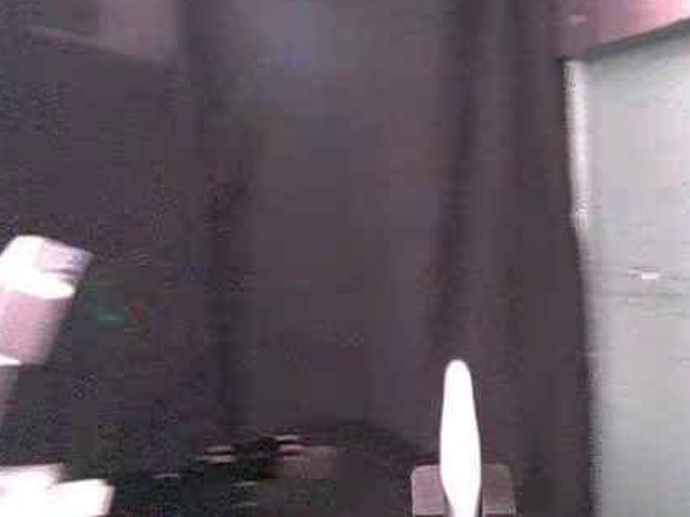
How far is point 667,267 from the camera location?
75.7 centimetres

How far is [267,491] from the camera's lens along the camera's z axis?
664 millimetres

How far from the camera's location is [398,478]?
2.174 feet

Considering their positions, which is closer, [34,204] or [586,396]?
[34,204]

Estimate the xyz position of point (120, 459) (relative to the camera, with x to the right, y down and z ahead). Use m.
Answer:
(-0.256, 0.232, 0.787)

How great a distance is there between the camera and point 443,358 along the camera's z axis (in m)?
0.875

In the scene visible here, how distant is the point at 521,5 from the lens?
2.745ft

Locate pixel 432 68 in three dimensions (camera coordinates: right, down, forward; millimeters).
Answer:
(114, -247, 836)

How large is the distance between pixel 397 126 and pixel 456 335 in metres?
0.289

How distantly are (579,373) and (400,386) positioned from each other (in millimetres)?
238

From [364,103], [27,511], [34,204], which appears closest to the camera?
[27,511]

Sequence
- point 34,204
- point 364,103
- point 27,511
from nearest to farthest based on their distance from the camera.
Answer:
1. point 27,511
2. point 34,204
3. point 364,103

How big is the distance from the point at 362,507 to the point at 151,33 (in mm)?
553

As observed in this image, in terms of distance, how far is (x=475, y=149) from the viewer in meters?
0.852

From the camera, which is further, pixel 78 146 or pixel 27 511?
pixel 78 146

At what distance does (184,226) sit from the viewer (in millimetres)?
785

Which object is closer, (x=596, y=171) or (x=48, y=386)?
(x=48, y=386)

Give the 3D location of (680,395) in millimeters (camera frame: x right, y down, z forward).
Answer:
(406, 166, 754)

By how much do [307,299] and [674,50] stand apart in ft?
1.766

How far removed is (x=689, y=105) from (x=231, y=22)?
21.40 inches

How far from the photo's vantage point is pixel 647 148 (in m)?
0.767

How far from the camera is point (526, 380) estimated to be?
2.855ft

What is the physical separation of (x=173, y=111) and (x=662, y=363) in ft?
2.162
